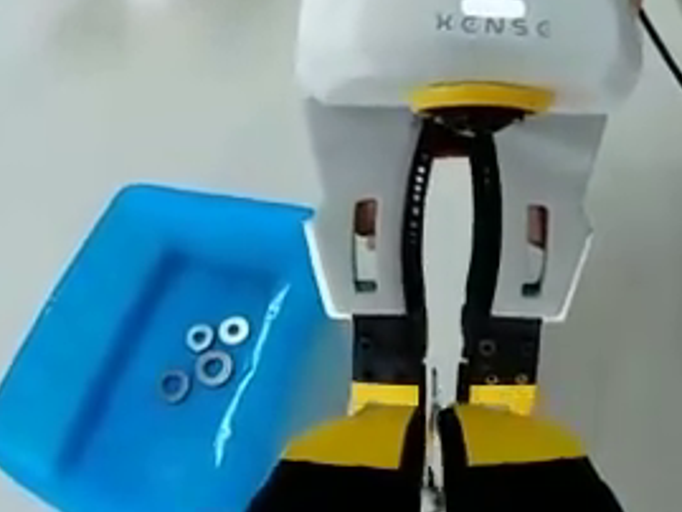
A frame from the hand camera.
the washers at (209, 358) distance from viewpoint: 26.2 centimetres
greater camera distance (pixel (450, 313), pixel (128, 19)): pixel (128, 19)
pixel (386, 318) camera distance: 15.6 centimetres
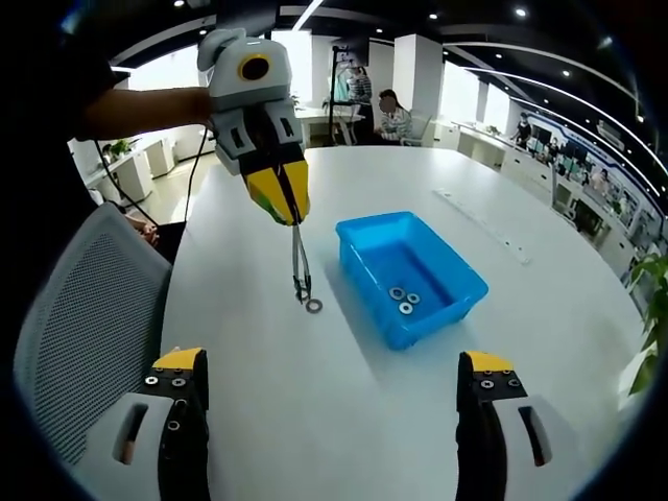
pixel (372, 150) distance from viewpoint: 77.7 centimetres
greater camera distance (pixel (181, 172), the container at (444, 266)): pixel (181, 172)
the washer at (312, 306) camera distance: 24.4 centimetres
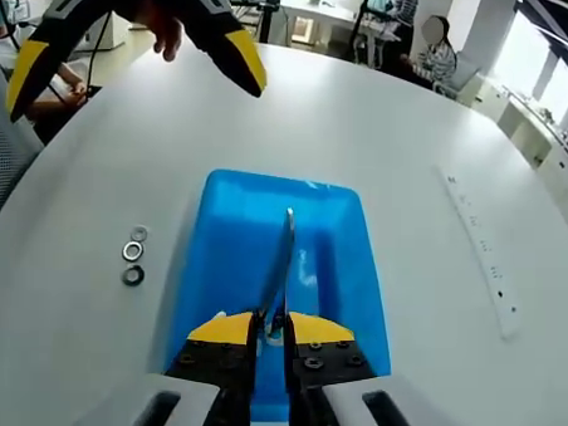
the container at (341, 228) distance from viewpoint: 22.4 centimetres
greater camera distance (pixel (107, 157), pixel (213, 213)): pixel (107, 157)
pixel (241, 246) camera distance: 21.9 centimetres
